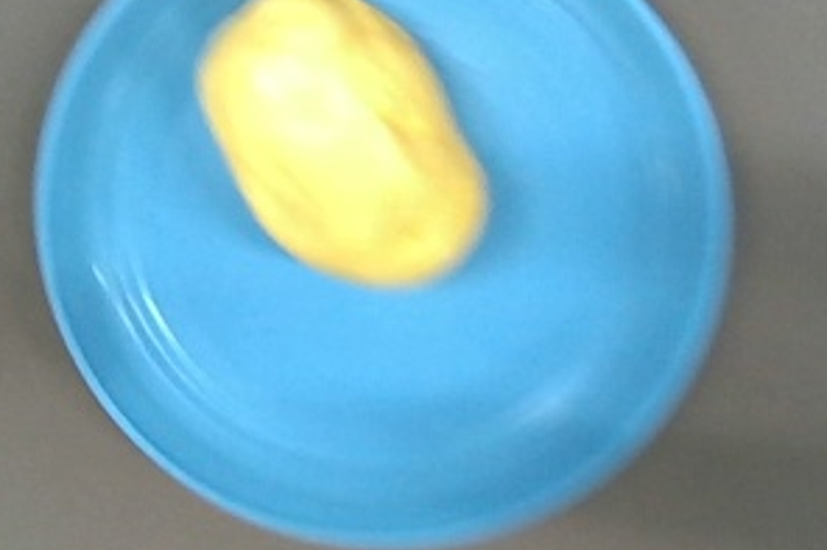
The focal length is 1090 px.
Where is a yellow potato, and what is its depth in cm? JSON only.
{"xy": [350, 163], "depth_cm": 28.1}
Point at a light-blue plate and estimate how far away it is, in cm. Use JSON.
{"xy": [445, 414], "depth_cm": 34.2}
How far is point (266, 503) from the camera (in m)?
0.344
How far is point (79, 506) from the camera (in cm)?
36.5
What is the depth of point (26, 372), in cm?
35.4
